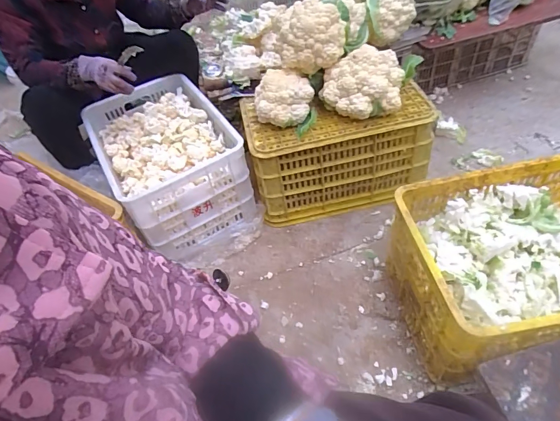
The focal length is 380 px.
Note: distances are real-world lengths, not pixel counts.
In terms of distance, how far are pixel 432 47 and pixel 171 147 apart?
3.127 ft

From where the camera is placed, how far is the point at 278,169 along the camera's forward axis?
40.97 inches

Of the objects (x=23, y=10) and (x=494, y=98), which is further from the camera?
(x=494, y=98)

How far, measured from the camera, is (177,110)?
121.9 centimetres

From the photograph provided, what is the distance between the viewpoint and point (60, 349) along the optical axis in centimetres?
19.8

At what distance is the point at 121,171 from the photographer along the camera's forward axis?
1095 millimetres

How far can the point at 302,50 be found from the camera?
3.258 ft

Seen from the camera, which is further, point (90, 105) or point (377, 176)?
point (90, 105)

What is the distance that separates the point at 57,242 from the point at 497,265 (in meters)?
0.865

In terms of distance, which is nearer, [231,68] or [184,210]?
[184,210]

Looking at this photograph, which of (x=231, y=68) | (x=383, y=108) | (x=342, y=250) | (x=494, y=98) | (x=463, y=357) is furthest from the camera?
(x=494, y=98)

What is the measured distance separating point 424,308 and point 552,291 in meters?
0.281

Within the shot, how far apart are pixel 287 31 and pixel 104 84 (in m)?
0.534

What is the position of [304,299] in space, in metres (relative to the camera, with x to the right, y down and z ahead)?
(0.066, 0.236, 1.024)

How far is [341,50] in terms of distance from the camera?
1025 mm

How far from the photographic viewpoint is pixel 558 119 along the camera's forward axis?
142.2 centimetres

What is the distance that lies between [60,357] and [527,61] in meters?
2.041

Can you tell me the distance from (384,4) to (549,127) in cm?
76.6

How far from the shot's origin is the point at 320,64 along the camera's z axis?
1.019 meters

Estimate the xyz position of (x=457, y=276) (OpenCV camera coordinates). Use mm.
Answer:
(370, 138, 802)

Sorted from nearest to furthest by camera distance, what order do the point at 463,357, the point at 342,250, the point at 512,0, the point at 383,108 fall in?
the point at 463,357 < the point at 383,108 < the point at 342,250 < the point at 512,0

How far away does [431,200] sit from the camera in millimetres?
919

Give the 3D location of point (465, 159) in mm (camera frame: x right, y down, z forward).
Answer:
(632, -174, 1307)
